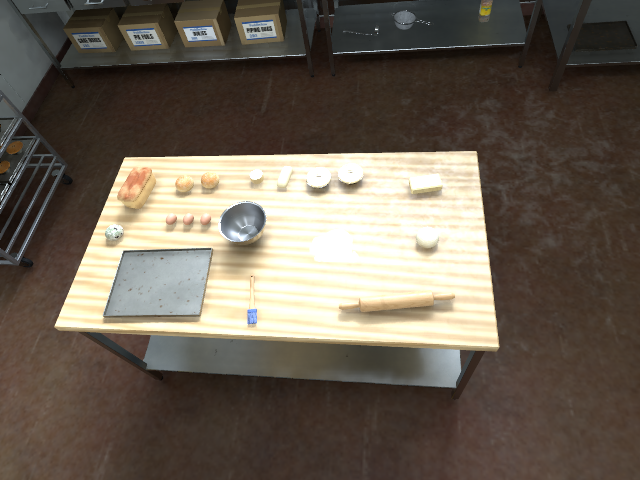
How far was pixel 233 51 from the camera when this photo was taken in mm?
3759

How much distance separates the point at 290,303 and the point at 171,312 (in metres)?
0.472

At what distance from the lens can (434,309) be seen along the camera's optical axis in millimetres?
1649

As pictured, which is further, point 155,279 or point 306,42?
point 306,42

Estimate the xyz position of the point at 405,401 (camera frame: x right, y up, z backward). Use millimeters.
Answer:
(442, -836, -2350)

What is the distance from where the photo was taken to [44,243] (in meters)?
3.220

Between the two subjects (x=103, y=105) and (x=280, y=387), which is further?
(x=103, y=105)

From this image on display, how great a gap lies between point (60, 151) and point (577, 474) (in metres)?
4.099

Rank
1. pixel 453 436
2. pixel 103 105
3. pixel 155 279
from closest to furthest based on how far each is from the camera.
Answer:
pixel 155 279, pixel 453 436, pixel 103 105

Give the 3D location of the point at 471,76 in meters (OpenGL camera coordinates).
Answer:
(1.187, 1.281, -3.557)

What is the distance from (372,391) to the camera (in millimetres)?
2398

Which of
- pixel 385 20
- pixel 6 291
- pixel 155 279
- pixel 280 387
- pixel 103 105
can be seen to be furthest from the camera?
pixel 103 105

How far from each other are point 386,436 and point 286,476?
53.1 cm

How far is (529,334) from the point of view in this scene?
8.035 feet

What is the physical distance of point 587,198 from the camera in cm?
284.6

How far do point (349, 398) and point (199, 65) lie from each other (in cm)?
318.7

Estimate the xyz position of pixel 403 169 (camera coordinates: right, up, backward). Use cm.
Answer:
(36.9, 31.2, -200.7)

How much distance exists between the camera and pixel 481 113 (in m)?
3.338

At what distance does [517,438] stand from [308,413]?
1.033 metres

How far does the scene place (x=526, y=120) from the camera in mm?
3247

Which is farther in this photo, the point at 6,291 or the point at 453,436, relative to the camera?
the point at 6,291

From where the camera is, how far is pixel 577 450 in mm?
2137

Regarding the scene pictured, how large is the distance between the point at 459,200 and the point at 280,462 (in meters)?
1.545
